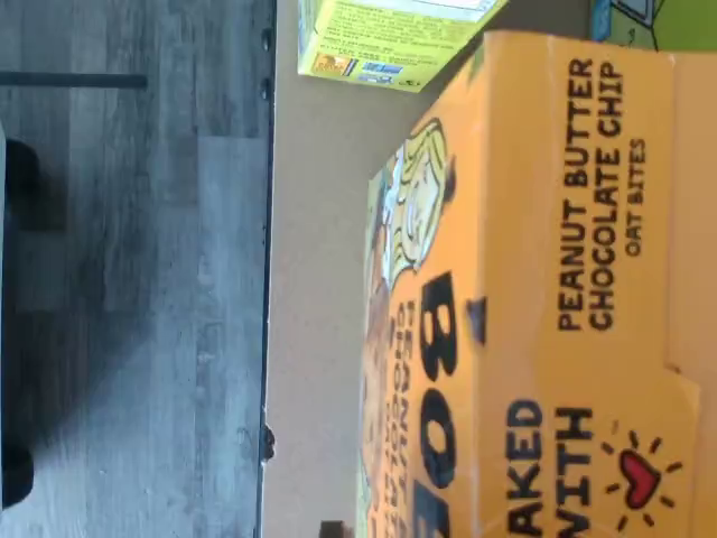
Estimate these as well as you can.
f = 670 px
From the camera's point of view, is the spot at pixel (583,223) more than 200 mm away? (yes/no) no
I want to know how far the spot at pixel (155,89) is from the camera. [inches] I'd say 37.4 in.
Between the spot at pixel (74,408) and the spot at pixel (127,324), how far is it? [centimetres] Somewhere around 13.1 cm.
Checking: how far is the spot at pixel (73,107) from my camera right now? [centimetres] The depth is 93.3 cm.
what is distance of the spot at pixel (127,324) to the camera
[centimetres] It's 93.1 cm away.
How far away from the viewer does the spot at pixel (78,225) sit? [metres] I'd say 0.927 m.
